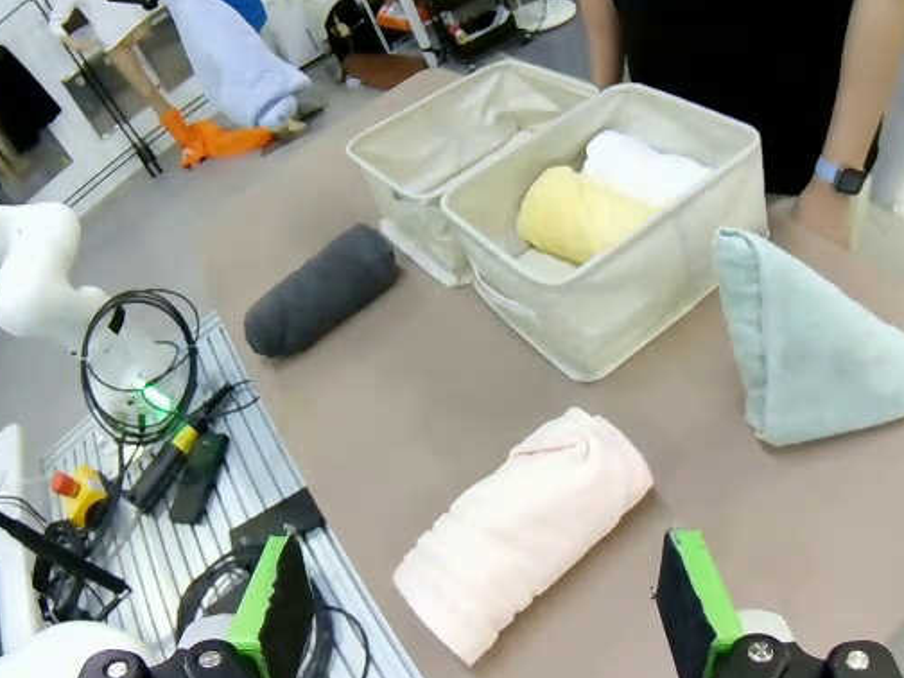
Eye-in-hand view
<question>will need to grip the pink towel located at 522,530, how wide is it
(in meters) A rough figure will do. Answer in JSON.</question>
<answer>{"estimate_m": 0.10}</answer>
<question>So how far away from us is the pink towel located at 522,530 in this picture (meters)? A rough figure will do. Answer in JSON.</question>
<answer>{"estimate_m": 0.47}</answer>
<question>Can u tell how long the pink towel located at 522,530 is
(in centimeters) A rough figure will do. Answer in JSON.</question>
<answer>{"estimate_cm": 21}</answer>
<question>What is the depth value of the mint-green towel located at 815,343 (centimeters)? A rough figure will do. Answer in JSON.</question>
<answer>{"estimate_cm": 45}</answer>
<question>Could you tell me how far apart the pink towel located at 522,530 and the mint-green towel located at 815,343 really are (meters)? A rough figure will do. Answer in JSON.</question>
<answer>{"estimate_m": 0.26}</answer>
